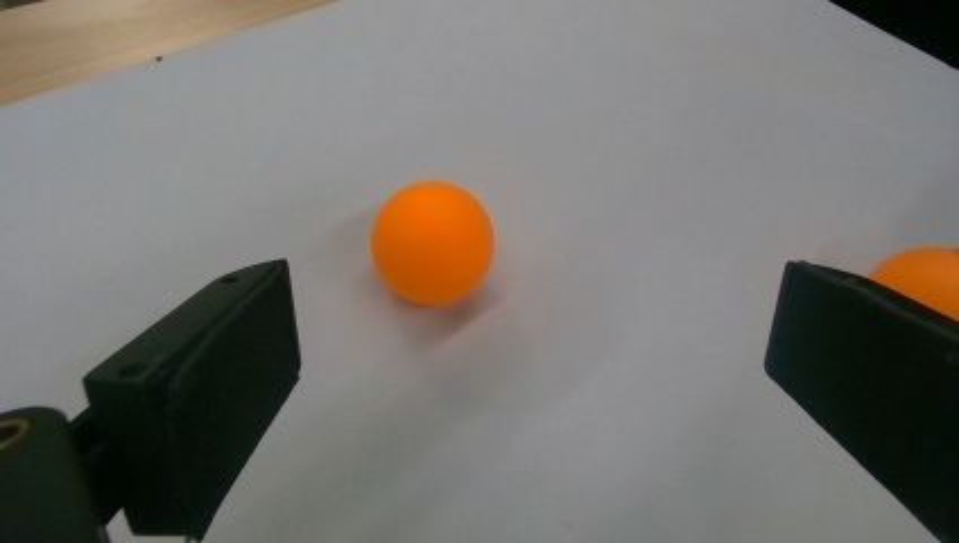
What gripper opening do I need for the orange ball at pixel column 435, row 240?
3.9 centimetres

